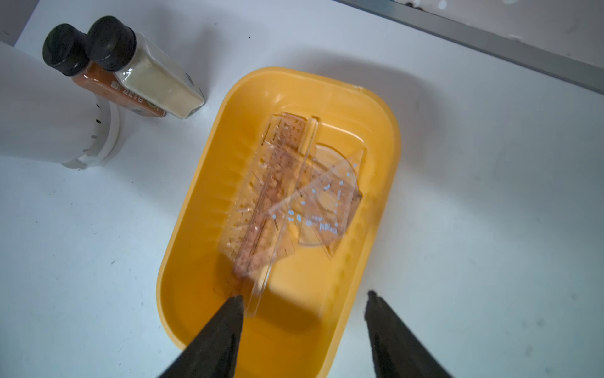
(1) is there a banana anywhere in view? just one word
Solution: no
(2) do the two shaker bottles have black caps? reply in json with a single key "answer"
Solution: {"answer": "yes"}
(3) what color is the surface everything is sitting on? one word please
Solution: white
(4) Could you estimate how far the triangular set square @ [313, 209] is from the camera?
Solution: 22.6 centimeters
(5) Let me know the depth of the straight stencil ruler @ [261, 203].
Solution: 23.4 centimeters
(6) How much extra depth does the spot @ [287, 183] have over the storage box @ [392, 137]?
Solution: 6.7 centimeters
